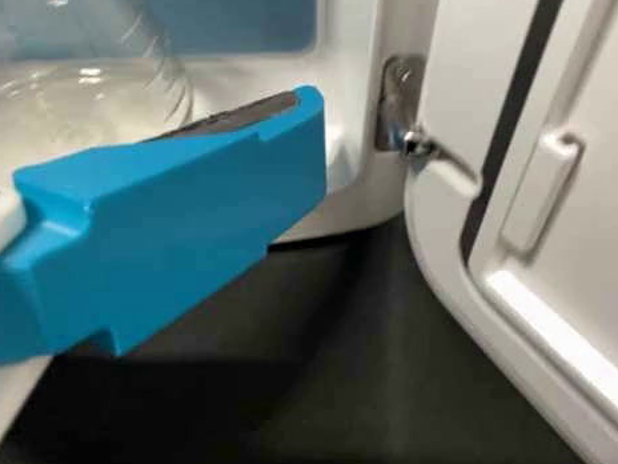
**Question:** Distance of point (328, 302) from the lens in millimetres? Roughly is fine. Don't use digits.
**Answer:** one hundred ninety-seven millimetres

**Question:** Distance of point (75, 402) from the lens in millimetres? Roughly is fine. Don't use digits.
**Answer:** one hundred seventy-six millimetres

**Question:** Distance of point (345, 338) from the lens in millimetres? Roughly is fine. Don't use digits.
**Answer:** one hundred eighty-eight millimetres

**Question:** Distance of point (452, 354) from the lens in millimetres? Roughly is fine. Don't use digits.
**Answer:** one hundred eighty-four millimetres

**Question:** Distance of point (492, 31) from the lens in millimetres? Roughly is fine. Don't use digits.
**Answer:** one hundred twenty-four millimetres

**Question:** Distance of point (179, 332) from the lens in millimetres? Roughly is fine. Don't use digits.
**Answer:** one hundred ninety-one millimetres

